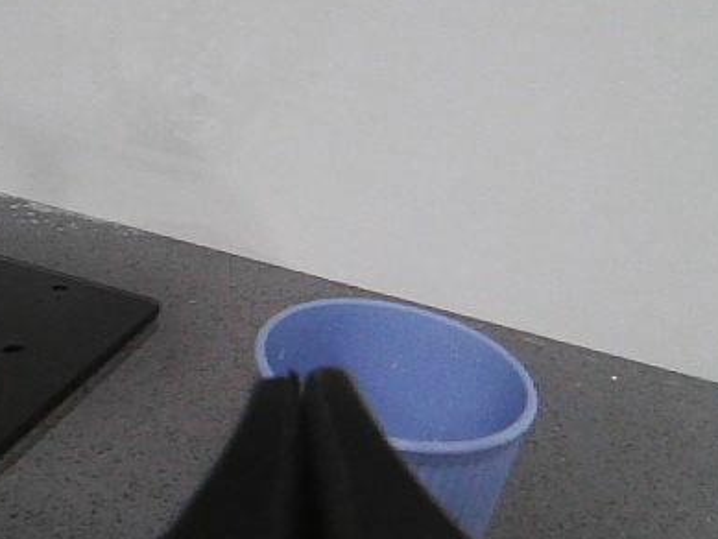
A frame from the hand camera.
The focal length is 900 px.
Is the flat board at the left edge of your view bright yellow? No, it's black.
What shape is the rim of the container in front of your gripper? Round.
Please report the distance between the lens and the spot at pixel [191, 209]. Report lengths in centimetres. Leave out the unit. 57.6
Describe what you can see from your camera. A blue, ribbed, open container stands on a speckled grey surface, partly hidden behind the dark, blurry gripper fingers. Part of a flat black board with holes in it is at the left. A plain whitish wall fills the background.
how far is the spot at pixel [63, 287] from the cup @ [401, 390] in real life
Report lengths in centimetres. Leave out the unit. 25.6
The spot at pixel [678, 359] nearer to the lens than the cup @ [401, 390]? True or false? false
